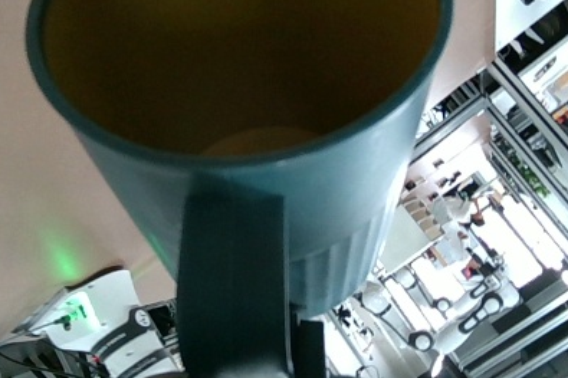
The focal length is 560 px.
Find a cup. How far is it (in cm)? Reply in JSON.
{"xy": [266, 184], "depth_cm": 9.7}
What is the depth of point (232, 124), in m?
0.19
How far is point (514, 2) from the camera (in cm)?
128.6
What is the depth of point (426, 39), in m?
0.12
